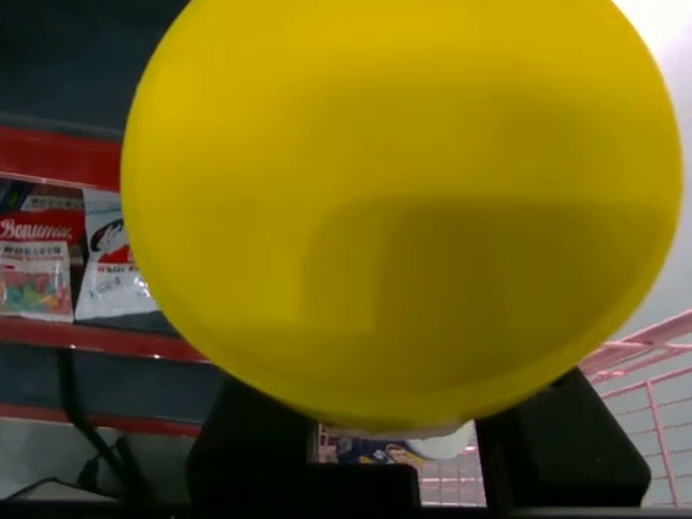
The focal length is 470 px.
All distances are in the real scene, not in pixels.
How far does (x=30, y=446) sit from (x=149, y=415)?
28.0cm

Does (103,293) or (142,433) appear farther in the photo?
(142,433)

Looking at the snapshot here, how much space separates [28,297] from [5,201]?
172 millimetres

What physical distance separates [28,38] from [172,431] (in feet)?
2.90

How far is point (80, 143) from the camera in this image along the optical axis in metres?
0.34

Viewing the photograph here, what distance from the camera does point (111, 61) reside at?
382 mm

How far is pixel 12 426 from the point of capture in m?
1.05

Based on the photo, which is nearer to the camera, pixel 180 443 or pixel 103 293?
pixel 103 293

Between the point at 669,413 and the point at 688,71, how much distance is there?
1.64 meters

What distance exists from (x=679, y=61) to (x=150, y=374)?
2521mm

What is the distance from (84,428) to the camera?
1041 millimetres

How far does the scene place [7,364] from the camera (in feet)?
3.41

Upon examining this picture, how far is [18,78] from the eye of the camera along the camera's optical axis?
35.9cm

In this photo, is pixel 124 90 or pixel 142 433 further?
pixel 142 433

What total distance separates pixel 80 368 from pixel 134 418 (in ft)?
0.56

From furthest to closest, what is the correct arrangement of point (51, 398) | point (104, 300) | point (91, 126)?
point (51, 398) > point (104, 300) > point (91, 126)

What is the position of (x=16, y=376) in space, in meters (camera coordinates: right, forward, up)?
(-0.723, 1.032, -0.258)

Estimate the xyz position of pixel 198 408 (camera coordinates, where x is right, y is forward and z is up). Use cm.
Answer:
(-32.6, 103.3, -32.8)

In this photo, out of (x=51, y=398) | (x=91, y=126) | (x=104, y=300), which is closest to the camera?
(x=91, y=126)

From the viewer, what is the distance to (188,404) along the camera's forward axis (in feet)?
3.40

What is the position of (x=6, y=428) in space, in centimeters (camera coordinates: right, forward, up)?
(-75.9, 105.2, -37.8)

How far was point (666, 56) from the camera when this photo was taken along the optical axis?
2.14 metres

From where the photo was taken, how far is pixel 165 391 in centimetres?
104.3
